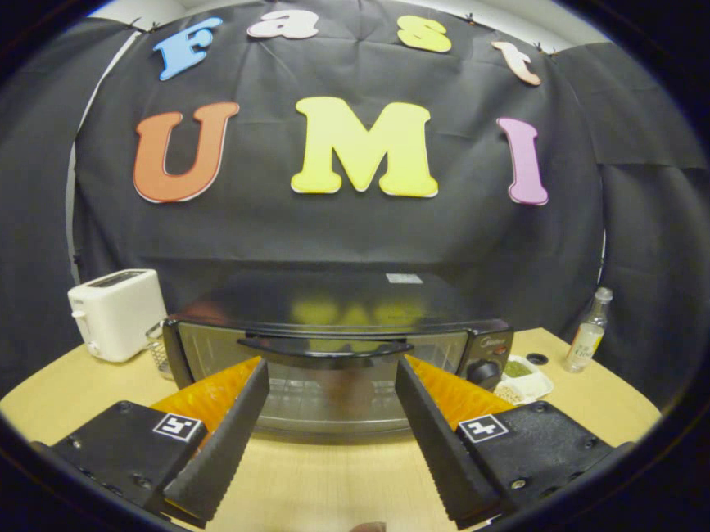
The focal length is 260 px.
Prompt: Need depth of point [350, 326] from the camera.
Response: 21.6 cm.

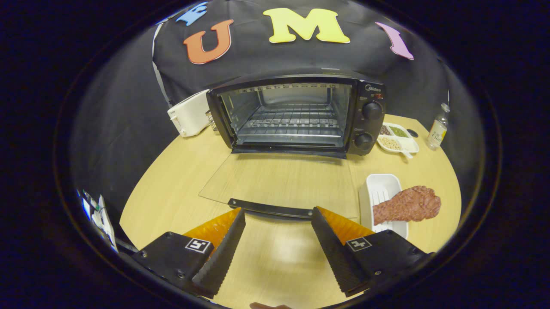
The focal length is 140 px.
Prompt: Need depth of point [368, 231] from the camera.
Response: 7.7 cm.

